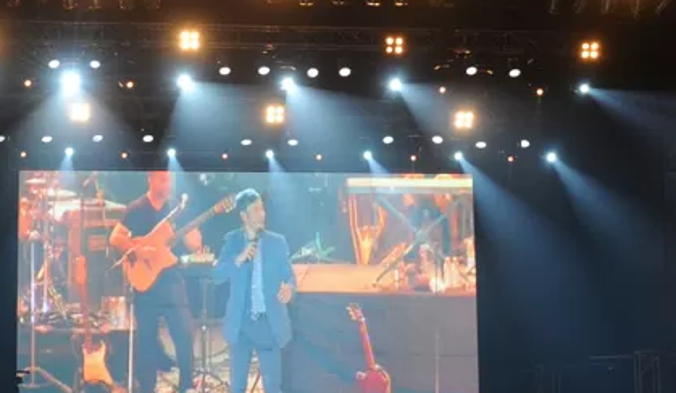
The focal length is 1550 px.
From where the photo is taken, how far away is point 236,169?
25.0m

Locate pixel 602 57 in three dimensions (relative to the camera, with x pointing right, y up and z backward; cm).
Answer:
(391, 206, -2305)

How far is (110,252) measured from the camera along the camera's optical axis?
23.5m

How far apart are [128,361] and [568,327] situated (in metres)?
7.28

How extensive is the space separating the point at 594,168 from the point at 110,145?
7.71 m

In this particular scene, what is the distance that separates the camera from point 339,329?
2397cm

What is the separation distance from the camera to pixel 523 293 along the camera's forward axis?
2568 centimetres

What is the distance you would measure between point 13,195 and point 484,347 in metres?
8.04

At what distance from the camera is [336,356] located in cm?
2395

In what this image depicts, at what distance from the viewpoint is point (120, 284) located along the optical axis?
2334cm

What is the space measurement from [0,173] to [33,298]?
6.76 ft

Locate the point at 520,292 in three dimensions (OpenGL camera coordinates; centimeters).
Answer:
(301, -159, -2568)

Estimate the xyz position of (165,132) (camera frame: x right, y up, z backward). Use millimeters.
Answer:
(-2763, 1020, -24658)

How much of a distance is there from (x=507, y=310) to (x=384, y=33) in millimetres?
6203

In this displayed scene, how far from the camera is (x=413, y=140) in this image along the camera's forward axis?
25.4 m

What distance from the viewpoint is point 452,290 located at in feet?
80.9

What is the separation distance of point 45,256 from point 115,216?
123 cm

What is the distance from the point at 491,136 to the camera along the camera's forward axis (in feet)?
83.4
